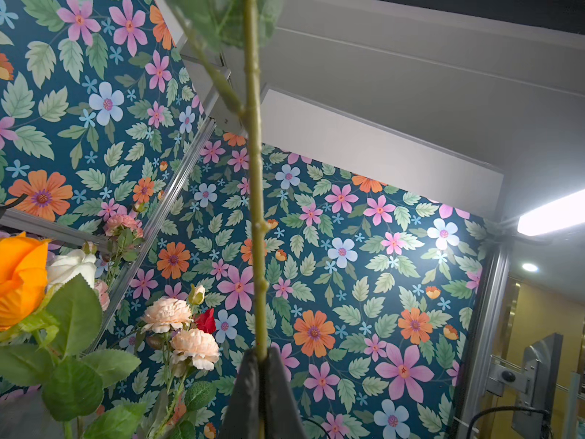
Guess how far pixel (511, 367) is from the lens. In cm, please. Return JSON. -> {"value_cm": 67}
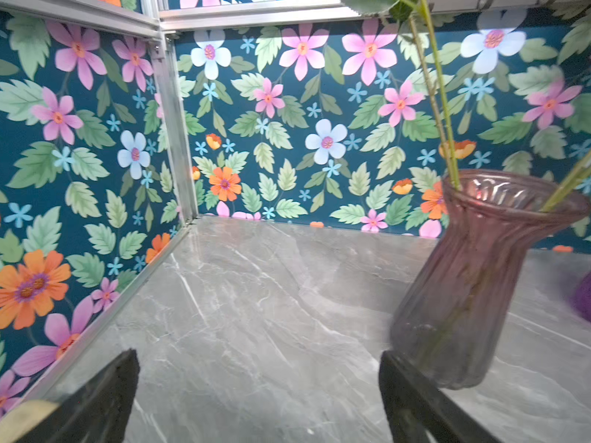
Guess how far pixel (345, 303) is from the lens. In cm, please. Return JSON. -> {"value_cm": 40}
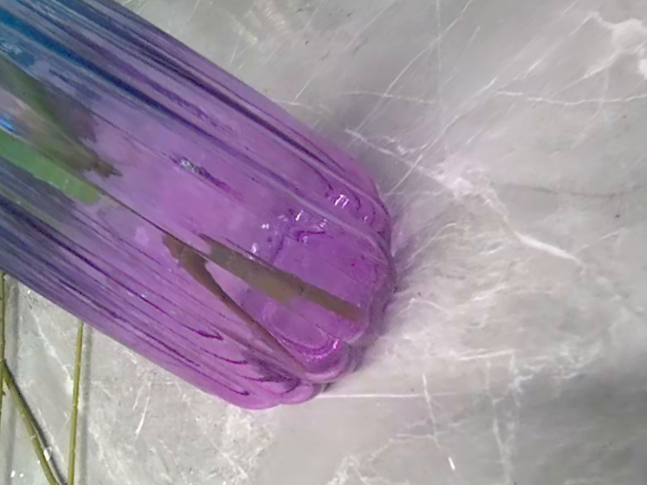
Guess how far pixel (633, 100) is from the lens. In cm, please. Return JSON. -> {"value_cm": 20}
